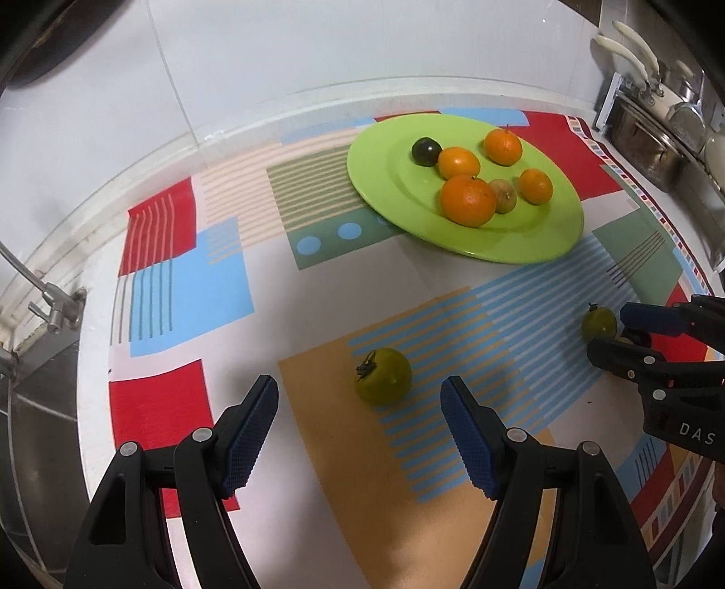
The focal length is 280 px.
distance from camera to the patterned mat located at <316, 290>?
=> 0.172 meters
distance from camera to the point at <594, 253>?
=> 0.178 meters
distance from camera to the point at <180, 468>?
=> 0.055 meters
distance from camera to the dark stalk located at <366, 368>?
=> 0.125 meters
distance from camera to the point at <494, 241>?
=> 0.166 meters
